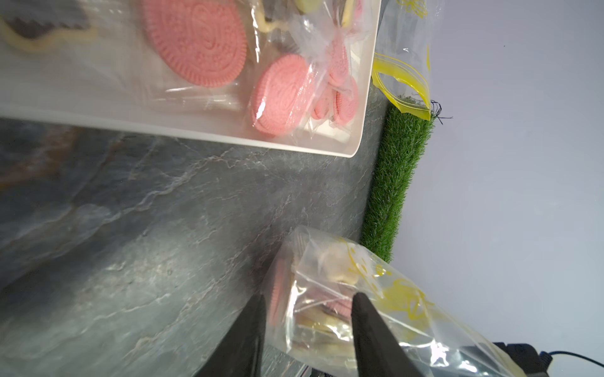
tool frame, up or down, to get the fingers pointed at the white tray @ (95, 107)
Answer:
up
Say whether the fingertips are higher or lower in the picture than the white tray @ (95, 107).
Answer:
lower
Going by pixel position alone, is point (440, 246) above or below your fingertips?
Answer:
above
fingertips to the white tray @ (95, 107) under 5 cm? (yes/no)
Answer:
no
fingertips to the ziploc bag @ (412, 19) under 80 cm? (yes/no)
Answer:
yes
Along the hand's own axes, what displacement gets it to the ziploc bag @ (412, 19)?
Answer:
15.4 cm to the right, 15.1 cm up, 30.7 cm forward
